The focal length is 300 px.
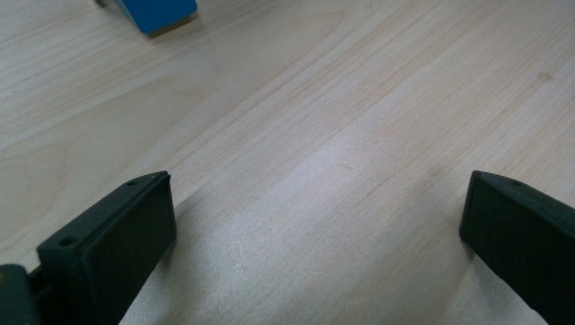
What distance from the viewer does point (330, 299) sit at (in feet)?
0.29

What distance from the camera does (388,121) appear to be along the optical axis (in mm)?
119

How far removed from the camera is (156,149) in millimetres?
112

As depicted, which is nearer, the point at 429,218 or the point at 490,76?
the point at 429,218

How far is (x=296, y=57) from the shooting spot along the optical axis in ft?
0.44

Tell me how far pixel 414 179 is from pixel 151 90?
0.368 feet

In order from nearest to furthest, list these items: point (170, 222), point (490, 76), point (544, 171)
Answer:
point (170, 222)
point (544, 171)
point (490, 76)

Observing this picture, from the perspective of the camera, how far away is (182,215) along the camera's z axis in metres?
0.10

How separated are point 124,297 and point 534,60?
183mm

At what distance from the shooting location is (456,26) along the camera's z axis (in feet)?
0.48

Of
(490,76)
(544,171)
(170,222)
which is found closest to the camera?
(170,222)

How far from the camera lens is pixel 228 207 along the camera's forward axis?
102mm

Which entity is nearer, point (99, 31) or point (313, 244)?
point (313, 244)

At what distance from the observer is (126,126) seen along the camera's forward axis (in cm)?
11.6

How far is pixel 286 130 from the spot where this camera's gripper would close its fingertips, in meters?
0.02

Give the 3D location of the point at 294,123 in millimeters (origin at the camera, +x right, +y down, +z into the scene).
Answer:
(3, -16, 118)

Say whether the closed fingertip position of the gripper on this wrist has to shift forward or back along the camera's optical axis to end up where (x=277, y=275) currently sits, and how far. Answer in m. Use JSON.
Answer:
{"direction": "back", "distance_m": 0.021}

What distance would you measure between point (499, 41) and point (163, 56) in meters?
0.16

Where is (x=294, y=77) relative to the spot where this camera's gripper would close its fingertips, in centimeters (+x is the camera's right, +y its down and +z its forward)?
(-0.6, -4.5, 1.5)

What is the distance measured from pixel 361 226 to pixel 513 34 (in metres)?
0.13

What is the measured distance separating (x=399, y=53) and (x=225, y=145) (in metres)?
0.09

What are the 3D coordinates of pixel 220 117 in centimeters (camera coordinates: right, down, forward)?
(-2.7, -1.8, 11.9)

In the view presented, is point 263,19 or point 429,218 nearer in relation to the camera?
point 429,218

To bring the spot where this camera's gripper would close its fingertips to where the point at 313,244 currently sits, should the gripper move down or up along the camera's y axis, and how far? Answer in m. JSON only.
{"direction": "down", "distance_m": 0.019}

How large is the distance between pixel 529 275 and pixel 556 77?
11.3cm

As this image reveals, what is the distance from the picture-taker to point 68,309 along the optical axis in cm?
5.4

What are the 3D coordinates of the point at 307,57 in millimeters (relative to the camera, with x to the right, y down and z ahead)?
(9, -48, 134)
